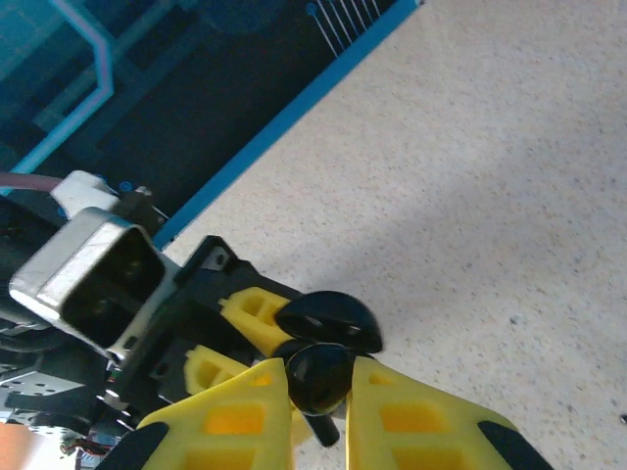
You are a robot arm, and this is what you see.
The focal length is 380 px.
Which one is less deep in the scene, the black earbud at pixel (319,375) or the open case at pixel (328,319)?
the black earbud
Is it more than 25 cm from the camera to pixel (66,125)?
yes
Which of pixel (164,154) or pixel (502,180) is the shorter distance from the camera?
pixel (502,180)
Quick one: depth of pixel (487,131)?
~43.3 cm
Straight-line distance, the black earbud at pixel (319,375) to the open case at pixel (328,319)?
~6.4 cm
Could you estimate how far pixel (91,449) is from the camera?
~40.3 cm
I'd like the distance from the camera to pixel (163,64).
~57.4 cm
